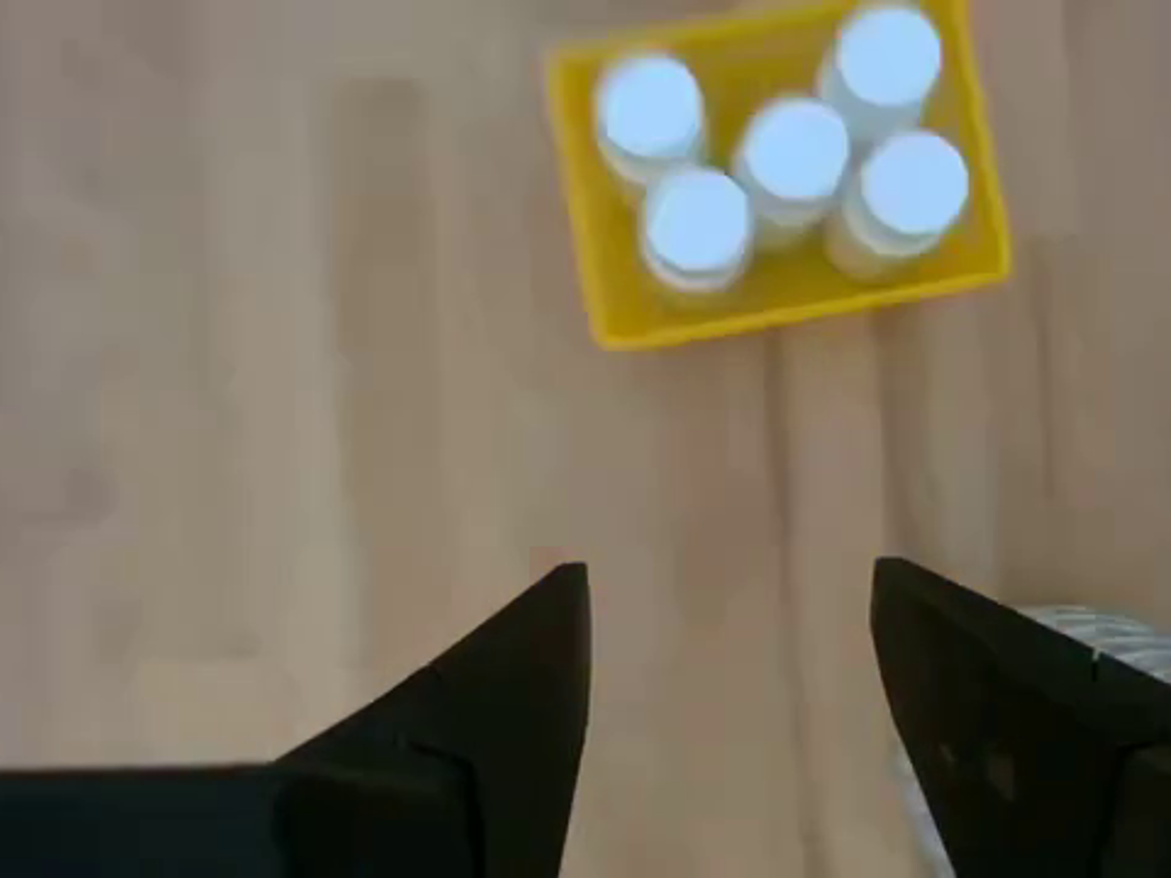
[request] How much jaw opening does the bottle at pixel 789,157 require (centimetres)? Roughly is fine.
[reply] 4 cm
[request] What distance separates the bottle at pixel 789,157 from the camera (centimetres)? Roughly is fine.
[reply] Roughly 25 cm from the viewpoint.
